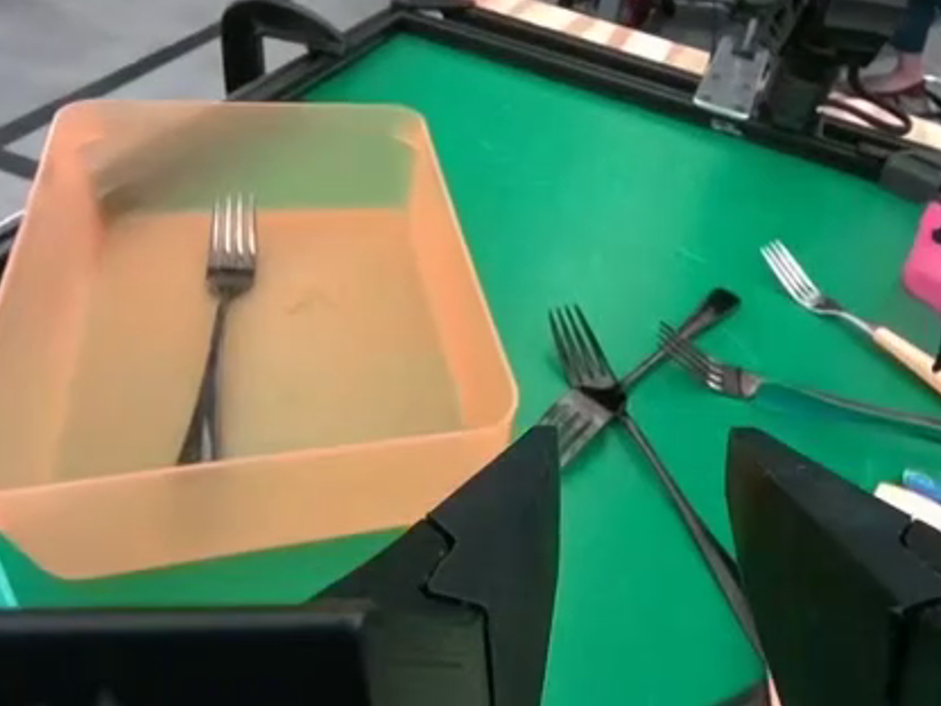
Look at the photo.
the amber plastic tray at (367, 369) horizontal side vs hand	left
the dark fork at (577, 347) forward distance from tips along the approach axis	28.0 cm
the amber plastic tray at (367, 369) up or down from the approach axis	down
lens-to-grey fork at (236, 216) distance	42.3 cm
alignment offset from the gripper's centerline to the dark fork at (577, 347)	left: 1.1 cm, down: 9.0 cm
